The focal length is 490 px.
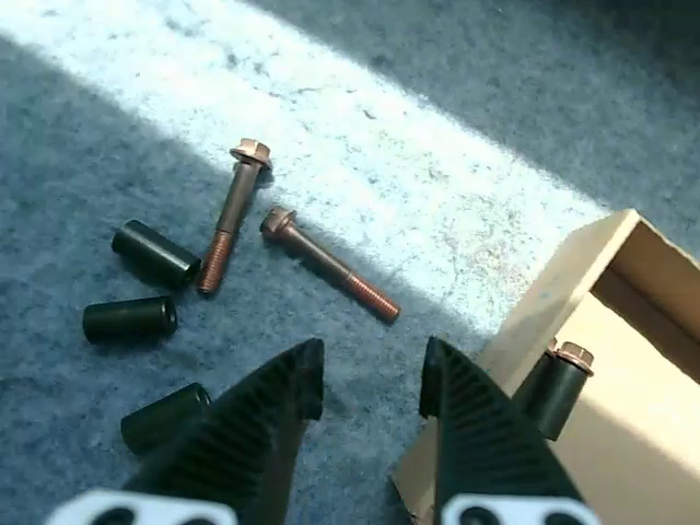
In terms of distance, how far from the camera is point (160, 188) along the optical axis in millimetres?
233

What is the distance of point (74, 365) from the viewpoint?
0.219 meters

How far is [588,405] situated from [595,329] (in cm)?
3.7

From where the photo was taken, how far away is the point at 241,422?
0.310 ft

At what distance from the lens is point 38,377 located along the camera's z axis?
216 millimetres

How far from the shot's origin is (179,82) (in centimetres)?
24.2

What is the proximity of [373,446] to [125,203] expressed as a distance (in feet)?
0.530

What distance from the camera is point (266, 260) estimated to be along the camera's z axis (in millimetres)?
235

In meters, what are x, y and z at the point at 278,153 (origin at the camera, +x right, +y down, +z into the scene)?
(-0.041, -0.054, 0.242)

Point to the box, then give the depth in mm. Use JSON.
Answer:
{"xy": [552, 296], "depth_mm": 210}

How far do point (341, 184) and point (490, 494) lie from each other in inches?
7.30

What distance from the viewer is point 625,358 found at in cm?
24.8

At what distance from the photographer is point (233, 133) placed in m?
0.241

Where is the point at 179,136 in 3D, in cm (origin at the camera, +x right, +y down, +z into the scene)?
(-8.8, -6.1, 23.8)

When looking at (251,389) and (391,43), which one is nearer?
(251,389)

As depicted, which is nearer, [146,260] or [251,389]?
[251,389]

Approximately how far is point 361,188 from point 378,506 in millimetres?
150
